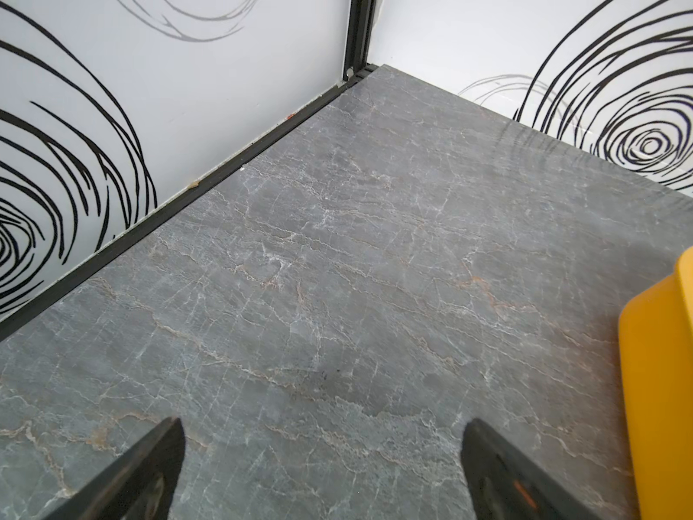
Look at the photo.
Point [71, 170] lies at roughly 237 mm from the camera.
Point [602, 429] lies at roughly 222 mm from the camera.
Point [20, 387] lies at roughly 174 mm from the camera.
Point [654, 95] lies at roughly 389 mm from the camera.
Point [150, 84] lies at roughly 262 mm from the camera.
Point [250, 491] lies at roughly 167 mm from the camera.
